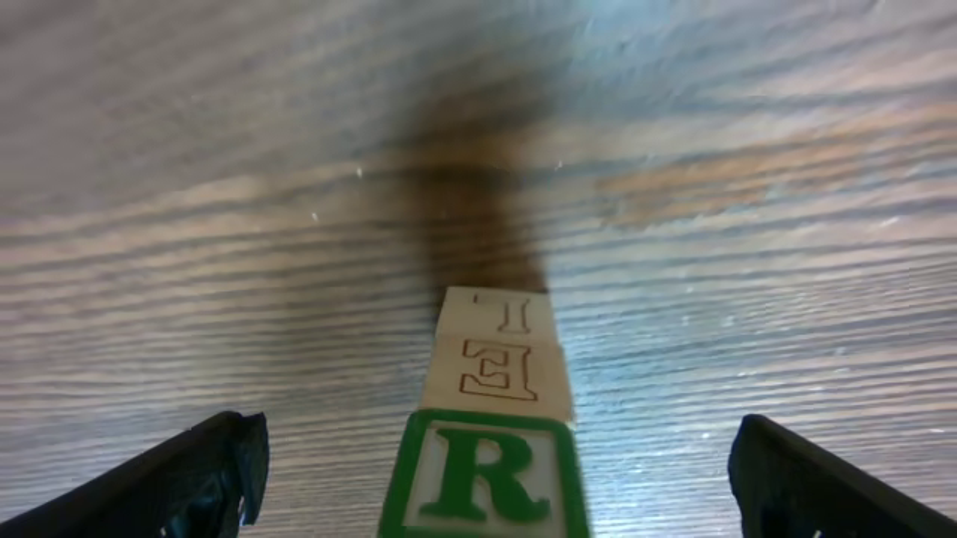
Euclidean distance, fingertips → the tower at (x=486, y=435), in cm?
Around 1.3 cm, I'd say.

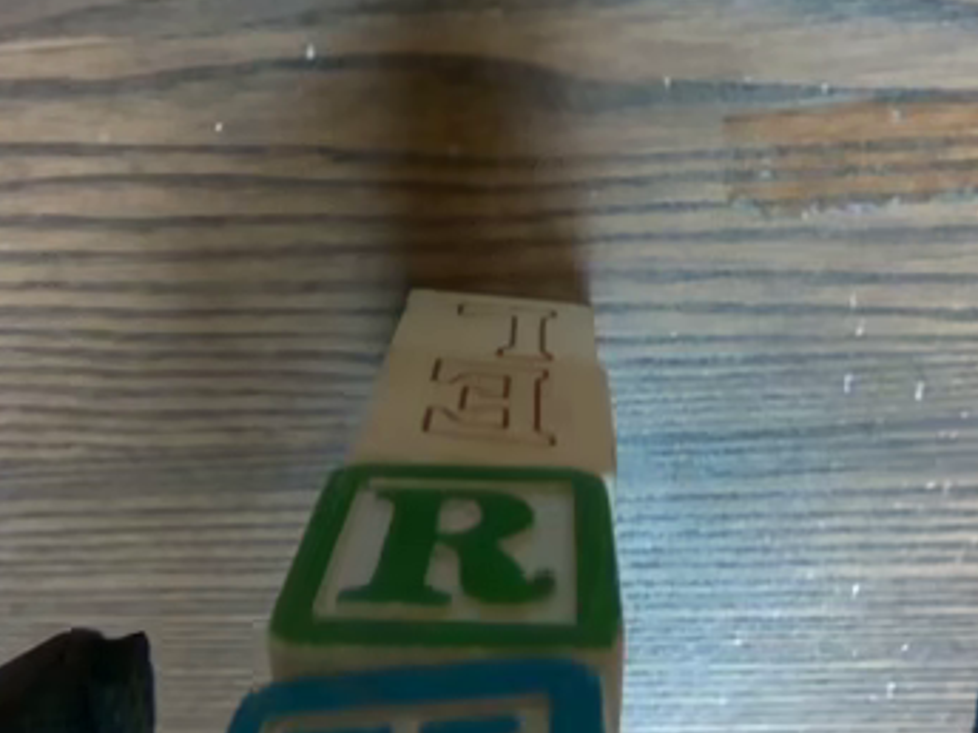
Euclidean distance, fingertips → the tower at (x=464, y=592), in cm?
Around 2.0 cm, I'd say.

